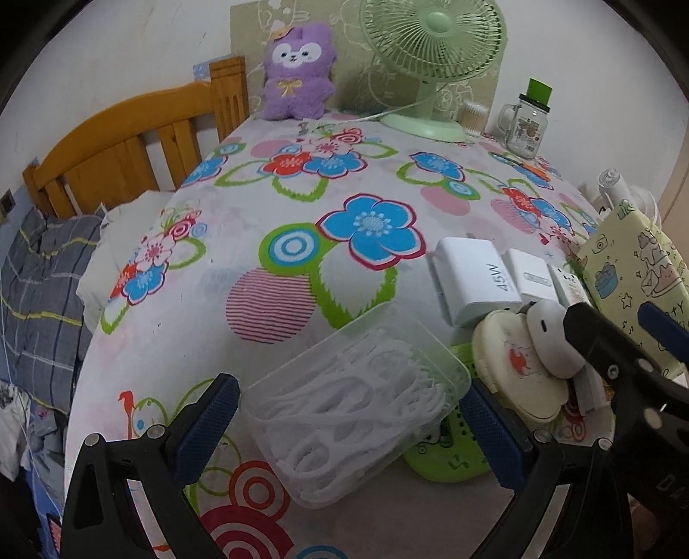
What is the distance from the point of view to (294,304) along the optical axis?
159 millimetres

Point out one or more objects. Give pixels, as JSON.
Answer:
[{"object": "clear floss-pick box", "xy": [355, 402]}]

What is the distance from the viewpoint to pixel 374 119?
1.383 ft

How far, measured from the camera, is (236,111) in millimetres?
417

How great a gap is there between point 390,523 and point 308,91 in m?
0.550

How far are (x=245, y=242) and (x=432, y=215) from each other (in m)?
0.164

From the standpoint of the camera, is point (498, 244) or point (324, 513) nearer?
point (324, 513)

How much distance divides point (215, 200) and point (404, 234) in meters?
0.184

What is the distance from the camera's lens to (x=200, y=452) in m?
0.068

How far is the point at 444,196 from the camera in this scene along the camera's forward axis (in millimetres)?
251

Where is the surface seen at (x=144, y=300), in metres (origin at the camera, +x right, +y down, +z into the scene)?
(-0.148, 0.000, 0.151)

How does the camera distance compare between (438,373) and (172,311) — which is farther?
(172,311)

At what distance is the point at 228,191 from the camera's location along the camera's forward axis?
236 mm

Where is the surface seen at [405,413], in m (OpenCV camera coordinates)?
(0.023, 0.045, 0.097)

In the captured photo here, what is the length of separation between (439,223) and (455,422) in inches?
6.66

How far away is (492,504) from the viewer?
9.1 cm

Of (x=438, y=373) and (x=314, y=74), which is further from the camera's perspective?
(x=314, y=74)

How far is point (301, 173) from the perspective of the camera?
261 millimetres
